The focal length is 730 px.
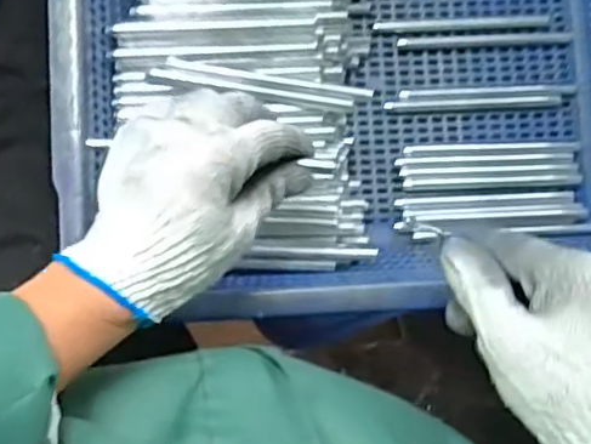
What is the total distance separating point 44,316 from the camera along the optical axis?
0.34 m

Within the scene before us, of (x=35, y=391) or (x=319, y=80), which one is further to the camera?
(x=319, y=80)

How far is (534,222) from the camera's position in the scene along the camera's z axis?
58.5 cm

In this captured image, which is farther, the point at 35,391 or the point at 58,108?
the point at 58,108

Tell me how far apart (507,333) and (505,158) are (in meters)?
0.30

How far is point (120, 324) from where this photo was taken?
35.5 centimetres

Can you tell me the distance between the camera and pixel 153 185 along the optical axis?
1.215 ft

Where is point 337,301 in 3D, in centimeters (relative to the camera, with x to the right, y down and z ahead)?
(2.7, 5.0, 45.4)

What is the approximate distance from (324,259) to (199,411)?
17.1 cm

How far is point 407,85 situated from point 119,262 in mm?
323

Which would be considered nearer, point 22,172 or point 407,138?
point 22,172

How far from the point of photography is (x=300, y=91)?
1.687 feet

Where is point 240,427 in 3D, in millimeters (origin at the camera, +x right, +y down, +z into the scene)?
(-26, 100, 357)

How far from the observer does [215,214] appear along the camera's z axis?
14.39 inches

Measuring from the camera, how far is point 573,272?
327 millimetres

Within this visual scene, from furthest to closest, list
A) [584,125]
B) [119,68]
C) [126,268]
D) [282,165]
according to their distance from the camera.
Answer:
[584,125] > [119,68] > [282,165] > [126,268]

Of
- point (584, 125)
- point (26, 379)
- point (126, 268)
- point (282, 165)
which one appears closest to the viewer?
point (26, 379)

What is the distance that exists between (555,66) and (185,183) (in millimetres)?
381

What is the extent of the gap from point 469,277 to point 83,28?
298mm

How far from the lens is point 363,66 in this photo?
0.60 meters

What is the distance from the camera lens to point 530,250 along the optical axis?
0.34 metres

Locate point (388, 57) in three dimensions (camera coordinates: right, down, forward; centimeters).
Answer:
(7.8, -13.7, 59.8)

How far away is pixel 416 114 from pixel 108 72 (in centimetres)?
24.7
